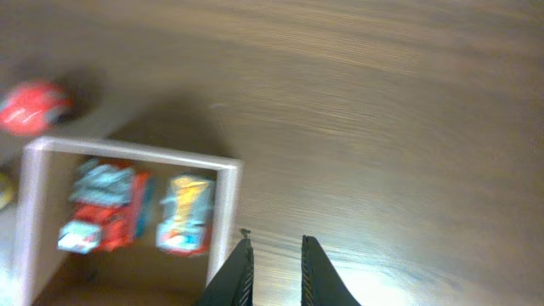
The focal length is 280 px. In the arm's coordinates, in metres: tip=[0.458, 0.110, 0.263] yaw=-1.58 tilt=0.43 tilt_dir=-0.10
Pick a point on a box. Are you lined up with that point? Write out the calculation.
Box: pixel (137, 275)
Going straight down, the gripper lands at: (262, 177)
Gap right in the picture ≈ -0.165 m
Gap up in the picture ≈ -0.132 m
Picture right, in the arm's axes = (cos(yaw), sin(yaw)) = (cos(-1.58), sin(-1.58)) = (-0.009, -1.000)
Picture up, in the arm's axes = (-sin(yaw), cos(yaw)) = (1.000, -0.009)
Move = gap right × picture right + gap up × picture up = -0.165 × (-0.009, -1.000) + (-0.132) × (1.000, -0.009) = (-0.131, 0.166) m
New position = tip + move = (0.458, 0.110) + (-0.131, 0.166) = (0.327, 0.276) m
Distance to move = √((-0.131)² + 0.166²) = 0.211 m
Lined up (within 0.02 m)? 0.211 ≥ 0.02, so no
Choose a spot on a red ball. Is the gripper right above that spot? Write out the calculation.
Red ball: pixel (36, 103)
Going straight down, the gripper lands at: (262, 177)
Gap right in the picture ≈ -0.258 m
Gap up in the picture ≈ 0.088 m
Picture right, in the arm's axes = (cos(yaw), sin(yaw)) = (cos(-1.58), sin(-1.58)) = (-0.009, -1.000)
Picture up, in the arm's axes = (-sin(yaw), cos(yaw)) = (1.000, -0.009)
Move = gap right × picture right + gap up × picture up = -0.258 × (-0.009, -1.000) + 0.088 × (1.000, -0.009) = (0.090, 0.257) m
New position = tip + move = (0.458, 0.110) + (0.090, 0.257) = (0.548, 0.367) m
Distance to move = √(0.090² + 0.257²) = 0.272 m
Lined up (within 0.02 m)? 0.272 ≥ 0.02, so no
